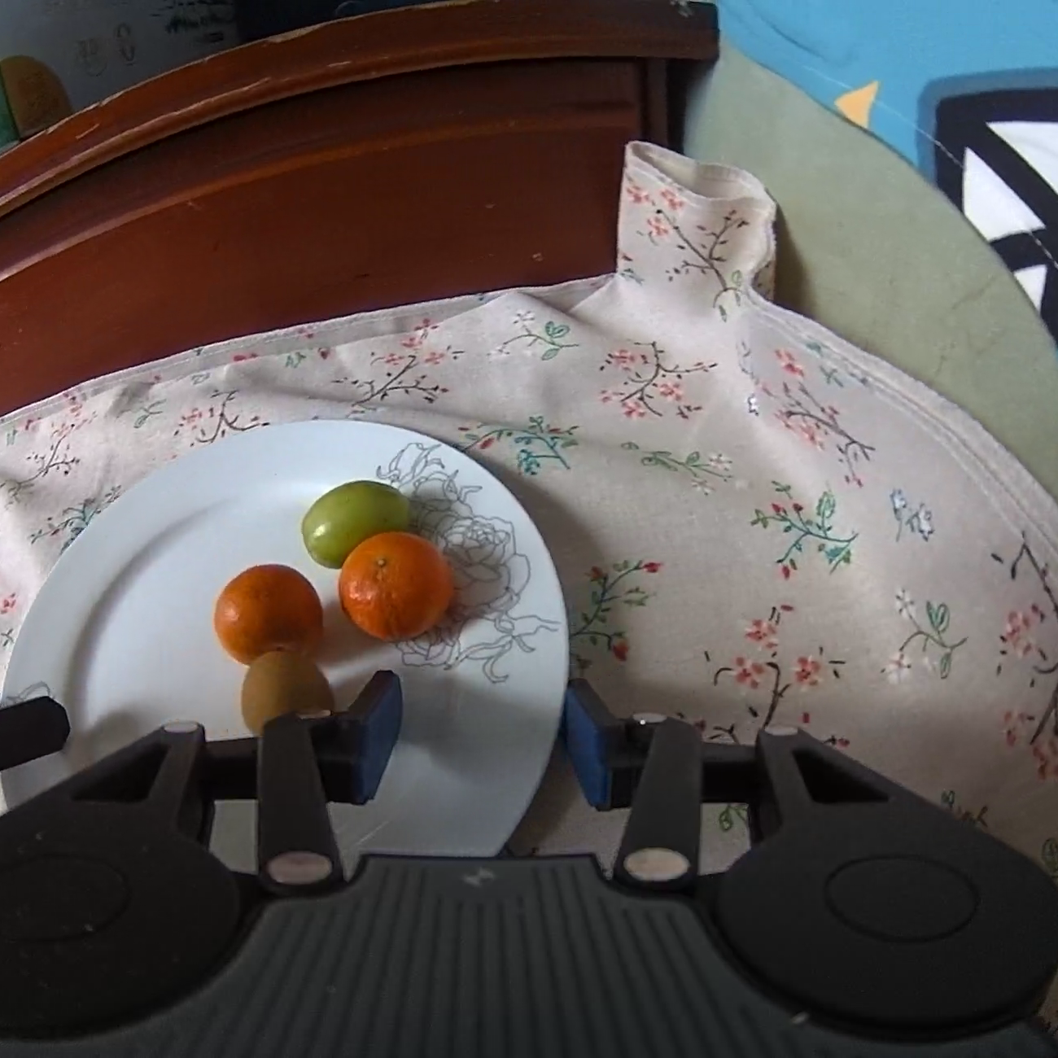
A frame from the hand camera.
Q: From the middle of the image, which direction, right or left, should a sideways sweep go so that it meets the tan round fruit @ (279, 684) on its way to the border?
[1] left
[2] right
A: 1
Q: Which half of the photo could you skip when looking for the tan round fruit @ (279, 684), left or right?
[1] left
[2] right
A: 2
